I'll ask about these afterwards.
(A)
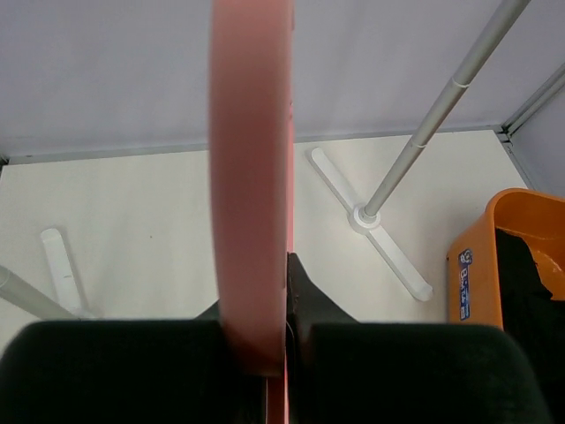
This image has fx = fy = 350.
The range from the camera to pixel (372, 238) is 65.7 centimetres.
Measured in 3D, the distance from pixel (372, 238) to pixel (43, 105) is 62.8 centimetres.
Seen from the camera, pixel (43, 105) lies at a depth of 58.0 centimetres.
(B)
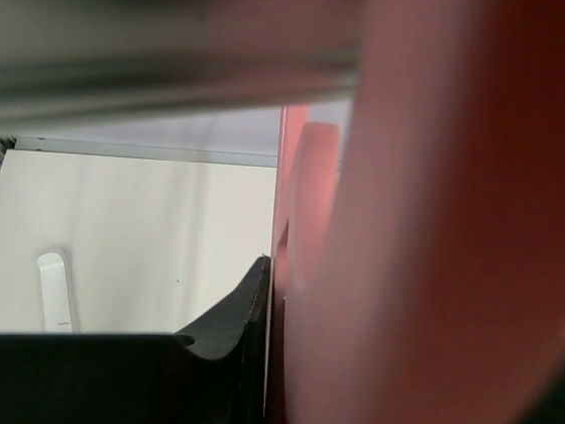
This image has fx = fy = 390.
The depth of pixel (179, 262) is 54.2 centimetres.
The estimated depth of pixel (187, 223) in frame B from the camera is 56.6 centimetres.
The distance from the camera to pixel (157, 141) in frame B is 60.5 centimetres.
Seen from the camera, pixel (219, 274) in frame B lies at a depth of 54.1 centimetres.
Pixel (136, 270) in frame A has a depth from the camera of 58.6 centimetres.
